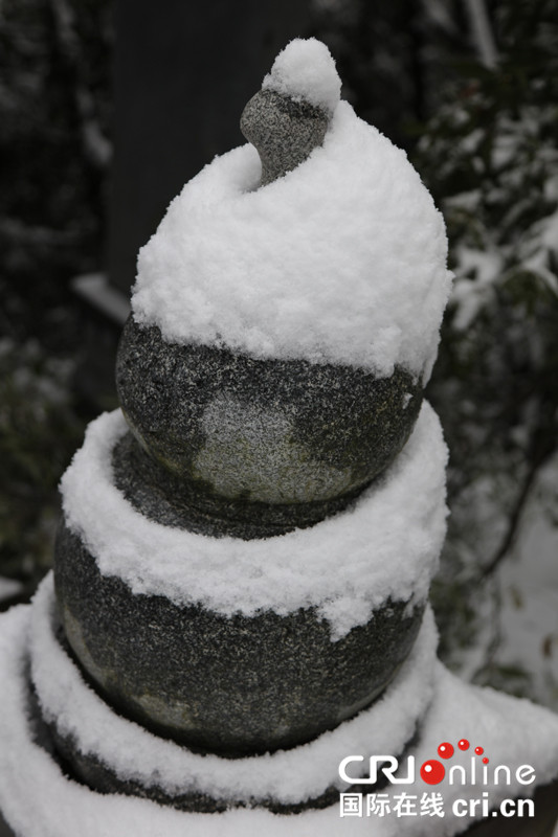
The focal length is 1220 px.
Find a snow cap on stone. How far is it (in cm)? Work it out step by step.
Position in the image: (306, 73)
Opposite edges: (277, 57), (340, 94)
Apparent span = sqrt((340 - 277)^2 + (94 - 57)^2) = 73 px
Actual span: about 5.4 cm
Depth = focal length * actual span / apparent span = 1220 * 5.4 / 73 = 90.2 cm
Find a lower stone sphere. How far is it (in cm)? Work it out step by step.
Position in the image: (224, 661)
Opposite edges: (64, 630), (381, 690)
Apparent span = sqrt((381 - 64)^2 + (690 - 630)^2) = 323 px
Actual span: about 25.7 cm
Depth = focal length * actual span / apparent span = 1220 * 25.7 / 323 = 97.1 cm
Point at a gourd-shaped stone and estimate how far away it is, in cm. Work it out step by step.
Position in the image: (249, 398)
Opposite edges: (241, 536), (312, 54)
Apparent span = sqrt((312 - 241)^2 + (536 - 54)^2) = 487 px
Actual span: about 36.7 cm
Depth = focal length * actual span / apparent span = 1220 * 36.7 / 487 = 91.9 cm
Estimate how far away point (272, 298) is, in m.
0.895
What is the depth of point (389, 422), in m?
0.940
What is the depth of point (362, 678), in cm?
99.3
